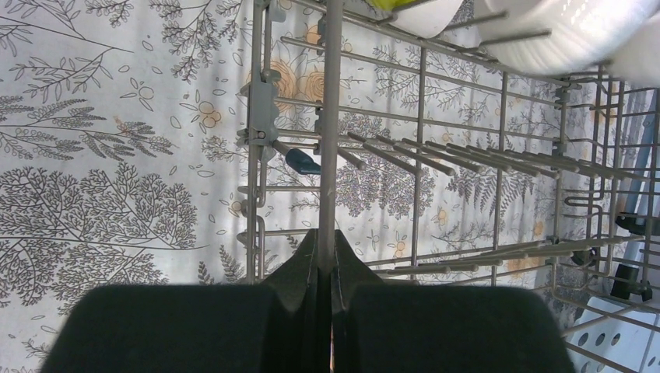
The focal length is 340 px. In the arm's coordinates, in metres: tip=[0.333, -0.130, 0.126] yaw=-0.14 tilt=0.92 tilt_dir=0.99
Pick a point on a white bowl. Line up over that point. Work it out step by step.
White bowl: at (592, 25)
Where the gripper would land: (252, 205)
Gap right in the image ≈ 0.188 m
Gap up in the image ≈ 0.123 m
Image right, in the arm's axes = (cos(yaw), sin(yaw)) = (cos(-0.14), sin(-0.14)) = (0.990, -0.140)
Image up, in the arm's axes = (-sin(yaw), cos(yaw)) = (0.140, 0.990)
Move = gap right * image right + gap up * image up = 0.188 * (0.990, -0.140) + 0.123 * (0.140, 0.990) = (0.203, 0.095) m
Goal = tip + move = (0.333, -0.130) + (0.203, 0.095) = (0.536, -0.035) m
Length of the move = sqrt(0.203^2 + 0.095^2) = 0.224 m
Already lined up (within 0.02 m)? 0.224 >= 0.02, so no
